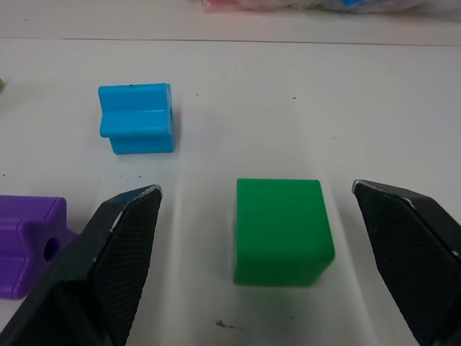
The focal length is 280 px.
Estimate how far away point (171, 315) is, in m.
0.094
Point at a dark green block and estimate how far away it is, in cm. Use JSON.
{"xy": [282, 231], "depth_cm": 8.5}
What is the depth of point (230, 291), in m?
0.099
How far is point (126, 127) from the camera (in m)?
0.123
